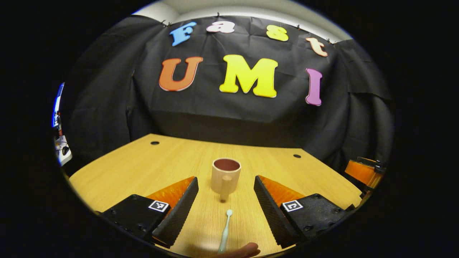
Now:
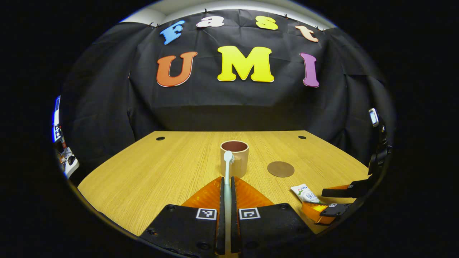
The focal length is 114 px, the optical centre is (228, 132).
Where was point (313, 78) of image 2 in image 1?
[317, 96]
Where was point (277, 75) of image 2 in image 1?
[279, 90]
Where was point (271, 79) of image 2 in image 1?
[274, 95]
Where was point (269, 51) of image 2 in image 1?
[276, 64]
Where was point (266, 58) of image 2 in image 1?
[272, 72]
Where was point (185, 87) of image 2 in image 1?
[186, 94]
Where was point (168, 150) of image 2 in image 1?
[161, 156]
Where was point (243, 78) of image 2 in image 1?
[245, 91]
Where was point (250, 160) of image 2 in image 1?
[241, 176]
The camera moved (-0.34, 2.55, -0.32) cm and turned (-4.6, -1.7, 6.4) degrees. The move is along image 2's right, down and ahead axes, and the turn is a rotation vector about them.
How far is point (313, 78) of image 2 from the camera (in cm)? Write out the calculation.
In image 1: (317, 96)
Lens distortion: too large to triangulate
Depth by eye: about 53.9 cm
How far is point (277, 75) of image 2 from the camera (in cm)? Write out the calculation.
In image 1: (279, 90)
Lens distortion: too large to triangulate
Depth by eye: about 57.5 cm
